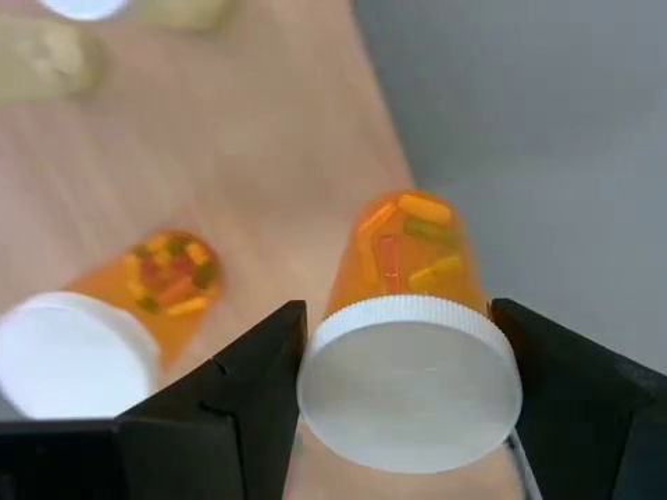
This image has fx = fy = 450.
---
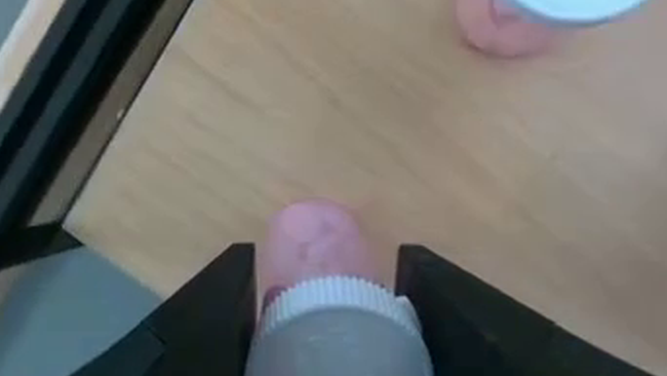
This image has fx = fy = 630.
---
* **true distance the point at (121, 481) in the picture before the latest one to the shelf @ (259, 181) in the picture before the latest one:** 5 in
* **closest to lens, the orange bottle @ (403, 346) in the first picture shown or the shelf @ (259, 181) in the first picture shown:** the orange bottle
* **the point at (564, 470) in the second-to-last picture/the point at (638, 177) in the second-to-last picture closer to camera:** the point at (564, 470) in the second-to-last picture
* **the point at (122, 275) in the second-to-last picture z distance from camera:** 7 in
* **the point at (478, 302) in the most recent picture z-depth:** 3 in
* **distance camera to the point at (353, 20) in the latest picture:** 6 in
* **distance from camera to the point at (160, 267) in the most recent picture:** 7 in
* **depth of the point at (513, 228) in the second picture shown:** 7 in
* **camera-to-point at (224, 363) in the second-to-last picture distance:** 3 in
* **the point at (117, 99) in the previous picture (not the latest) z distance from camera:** 6 in
